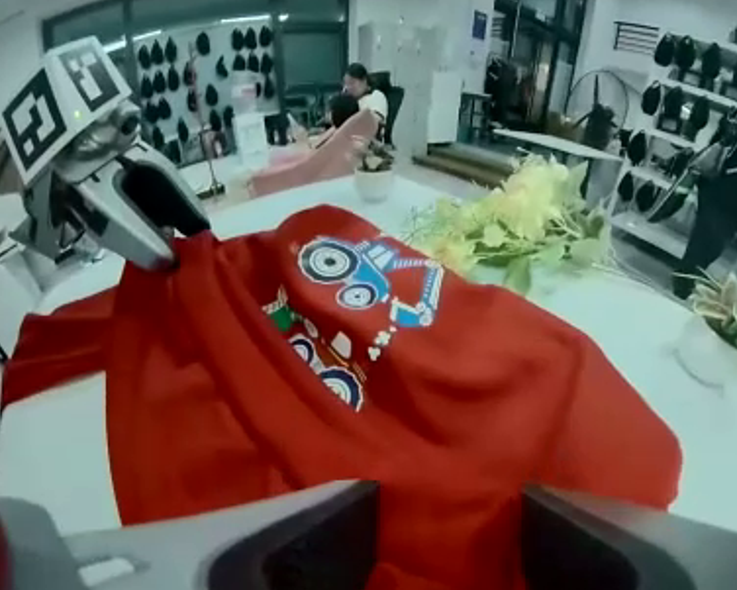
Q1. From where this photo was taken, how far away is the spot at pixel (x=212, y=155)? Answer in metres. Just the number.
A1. 3.548

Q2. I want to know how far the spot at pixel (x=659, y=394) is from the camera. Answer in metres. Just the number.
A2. 0.133

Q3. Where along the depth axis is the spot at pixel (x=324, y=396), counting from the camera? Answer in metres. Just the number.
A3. 0.151

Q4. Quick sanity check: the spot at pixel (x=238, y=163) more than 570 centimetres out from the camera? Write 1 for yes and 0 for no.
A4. 0

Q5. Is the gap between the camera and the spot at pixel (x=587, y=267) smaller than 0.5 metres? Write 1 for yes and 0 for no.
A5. 1

